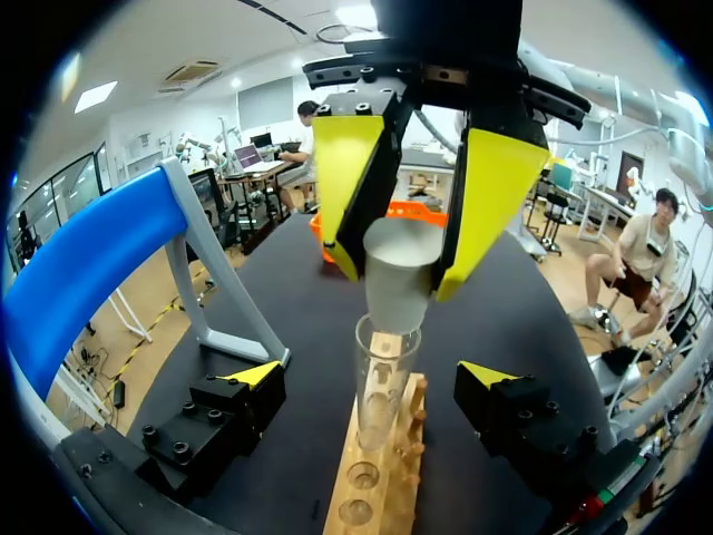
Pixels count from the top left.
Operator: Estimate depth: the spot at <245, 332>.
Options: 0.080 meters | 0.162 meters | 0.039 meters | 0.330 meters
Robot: 0.330 meters
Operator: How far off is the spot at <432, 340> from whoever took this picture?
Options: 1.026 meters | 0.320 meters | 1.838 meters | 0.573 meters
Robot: 0.320 meters
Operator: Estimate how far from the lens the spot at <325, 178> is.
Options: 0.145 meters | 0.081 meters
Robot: 0.081 meters
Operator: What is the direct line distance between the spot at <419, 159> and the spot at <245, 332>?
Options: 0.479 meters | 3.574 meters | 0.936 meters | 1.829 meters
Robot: 1.829 meters
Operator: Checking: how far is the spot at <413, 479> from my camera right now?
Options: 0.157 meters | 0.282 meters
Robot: 0.157 meters
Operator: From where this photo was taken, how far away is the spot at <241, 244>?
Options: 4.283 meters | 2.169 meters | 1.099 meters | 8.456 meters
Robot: 2.169 meters
